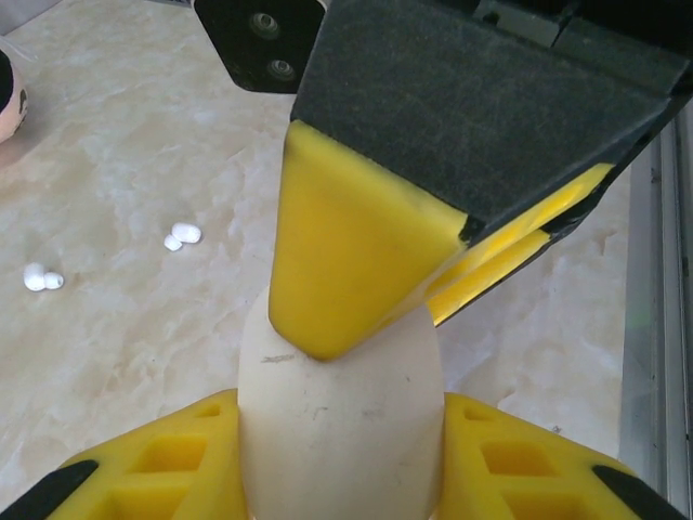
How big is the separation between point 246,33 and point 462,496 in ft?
0.446

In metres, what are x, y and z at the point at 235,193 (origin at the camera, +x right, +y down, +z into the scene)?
(-0.085, -0.057, 0.348)

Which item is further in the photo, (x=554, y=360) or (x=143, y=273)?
(x=143, y=273)

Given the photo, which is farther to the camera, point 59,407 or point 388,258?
point 59,407

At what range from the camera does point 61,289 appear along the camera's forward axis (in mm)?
299

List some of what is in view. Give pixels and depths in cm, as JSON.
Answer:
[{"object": "white pebble-shaped charging case", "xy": [344, 407], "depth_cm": 7.5}]

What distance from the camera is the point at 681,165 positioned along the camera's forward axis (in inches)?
14.13

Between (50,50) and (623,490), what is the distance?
641 mm

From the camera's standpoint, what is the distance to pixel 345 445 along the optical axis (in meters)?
0.074

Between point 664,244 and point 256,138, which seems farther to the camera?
point 256,138

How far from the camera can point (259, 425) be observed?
0.254ft

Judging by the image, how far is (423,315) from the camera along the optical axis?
0.281 feet

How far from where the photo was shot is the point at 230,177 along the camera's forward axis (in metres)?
0.359

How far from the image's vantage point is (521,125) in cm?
5.8

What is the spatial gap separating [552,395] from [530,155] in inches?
9.06

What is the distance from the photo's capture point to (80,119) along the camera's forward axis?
413mm

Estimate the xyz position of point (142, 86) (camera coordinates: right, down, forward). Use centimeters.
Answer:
(-20.7, -18.6, 44.4)
